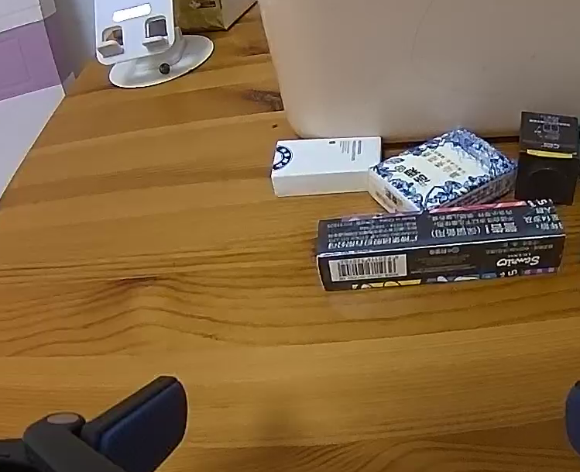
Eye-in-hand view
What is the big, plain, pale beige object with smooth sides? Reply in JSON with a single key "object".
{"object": "plastic bin"}
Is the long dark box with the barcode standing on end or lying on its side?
Lying on its side
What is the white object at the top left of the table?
A phone or tablet stand
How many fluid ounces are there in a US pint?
16 fluid ounces
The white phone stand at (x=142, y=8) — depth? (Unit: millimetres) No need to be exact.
433
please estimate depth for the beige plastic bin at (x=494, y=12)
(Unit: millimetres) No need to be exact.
263
